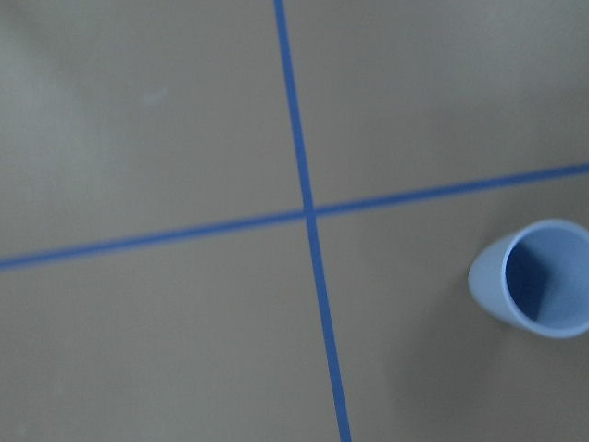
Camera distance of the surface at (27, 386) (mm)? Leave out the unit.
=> 398
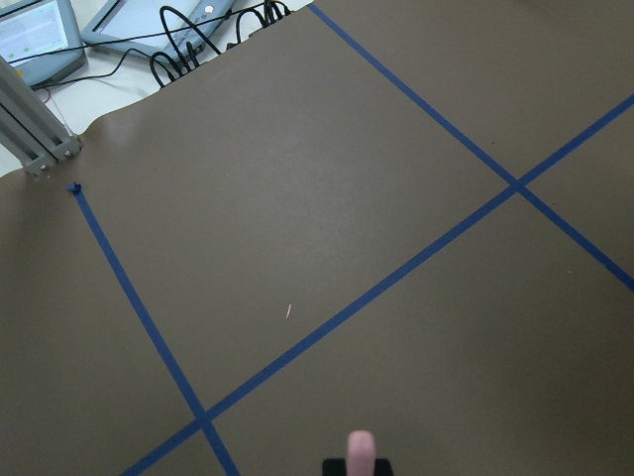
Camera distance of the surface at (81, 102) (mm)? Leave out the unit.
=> 773
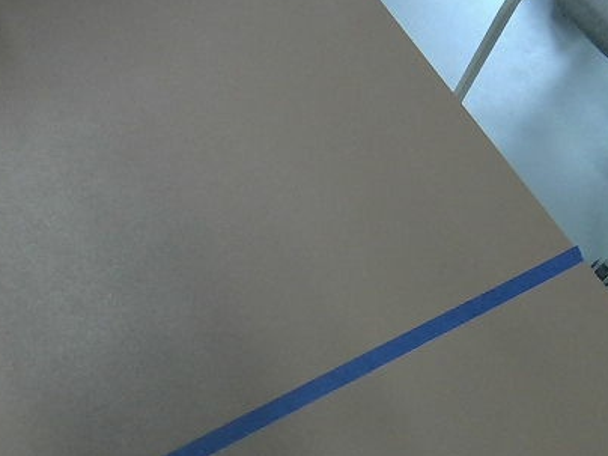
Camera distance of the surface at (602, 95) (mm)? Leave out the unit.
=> 1576
